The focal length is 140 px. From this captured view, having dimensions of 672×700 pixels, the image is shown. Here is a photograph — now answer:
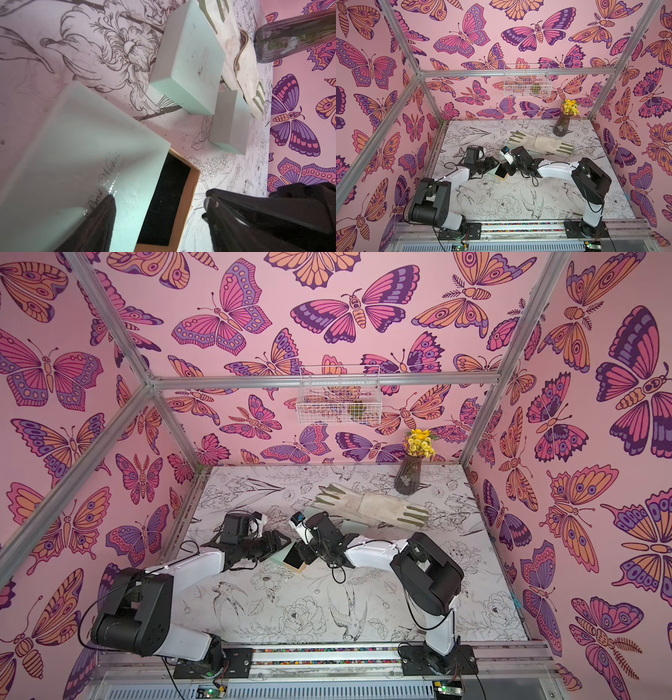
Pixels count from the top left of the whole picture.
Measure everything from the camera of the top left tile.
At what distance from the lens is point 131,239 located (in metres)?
0.108

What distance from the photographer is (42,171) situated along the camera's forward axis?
0.069 m

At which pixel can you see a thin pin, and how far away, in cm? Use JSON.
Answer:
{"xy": [199, 208], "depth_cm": 24.6}

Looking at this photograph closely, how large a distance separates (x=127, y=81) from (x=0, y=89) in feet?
0.284

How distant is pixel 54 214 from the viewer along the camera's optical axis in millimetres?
73

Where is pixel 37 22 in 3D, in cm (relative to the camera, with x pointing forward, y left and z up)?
(9.0, 8.8, 6.6)

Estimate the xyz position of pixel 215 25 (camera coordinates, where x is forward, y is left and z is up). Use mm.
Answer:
(237, -79, 157)

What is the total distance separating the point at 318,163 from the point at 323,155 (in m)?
0.033

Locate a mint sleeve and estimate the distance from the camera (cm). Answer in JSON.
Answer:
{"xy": [72, 157], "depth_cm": 7.8}

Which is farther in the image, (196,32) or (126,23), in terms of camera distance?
(196,32)

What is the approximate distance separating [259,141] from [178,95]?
19.09 inches

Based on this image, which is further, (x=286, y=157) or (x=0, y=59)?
(x=286, y=157)

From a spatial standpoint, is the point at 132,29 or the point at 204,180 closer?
the point at 132,29

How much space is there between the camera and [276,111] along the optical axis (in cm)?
65.5

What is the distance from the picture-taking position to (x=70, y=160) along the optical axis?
77 millimetres

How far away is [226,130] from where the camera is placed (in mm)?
240

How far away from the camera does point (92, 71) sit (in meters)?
0.116

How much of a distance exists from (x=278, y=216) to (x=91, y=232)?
12.8 centimetres

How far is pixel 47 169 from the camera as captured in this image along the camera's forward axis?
70 mm
